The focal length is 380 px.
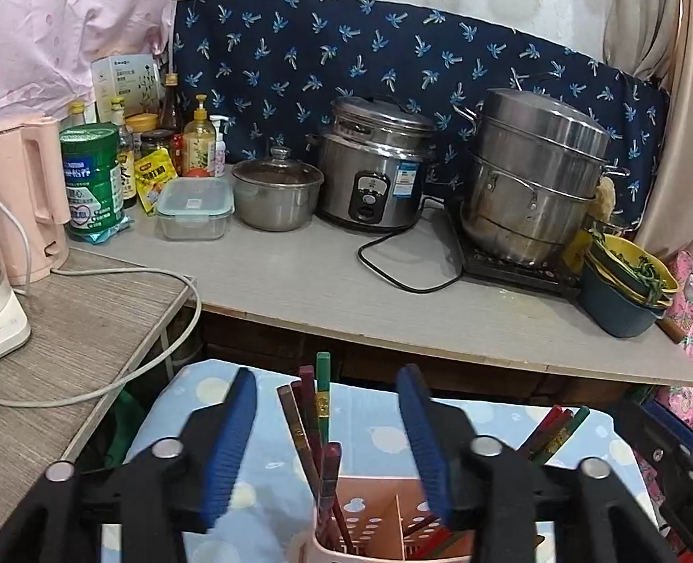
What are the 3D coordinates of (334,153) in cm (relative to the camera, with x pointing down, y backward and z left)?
(-25.8, -74.0, 2.3)

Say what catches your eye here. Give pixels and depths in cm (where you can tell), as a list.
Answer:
- desk (325, 288): 61.8 cm
- pink holder (387, 555)
- chopsticks (319, 431): 19.7 cm

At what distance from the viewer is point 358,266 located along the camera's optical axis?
69.1 centimetres

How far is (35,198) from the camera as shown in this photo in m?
0.396

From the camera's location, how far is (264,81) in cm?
91.8

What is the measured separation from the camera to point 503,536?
5.3cm

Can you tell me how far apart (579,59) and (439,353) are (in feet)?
2.900

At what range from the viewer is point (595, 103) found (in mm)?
816

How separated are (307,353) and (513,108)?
56.0 centimetres

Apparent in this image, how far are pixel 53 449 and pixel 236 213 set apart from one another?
625 mm

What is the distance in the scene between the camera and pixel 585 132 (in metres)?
0.537

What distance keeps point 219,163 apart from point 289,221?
323mm

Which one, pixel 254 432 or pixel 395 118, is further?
pixel 395 118

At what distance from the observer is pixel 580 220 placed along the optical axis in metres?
0.666

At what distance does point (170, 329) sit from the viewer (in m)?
0.569

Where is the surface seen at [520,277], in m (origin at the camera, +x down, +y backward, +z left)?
(-0.007, -0.697, -0.342)

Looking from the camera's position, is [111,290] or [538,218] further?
[538,218]

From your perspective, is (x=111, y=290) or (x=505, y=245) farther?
(x=505, y=245)
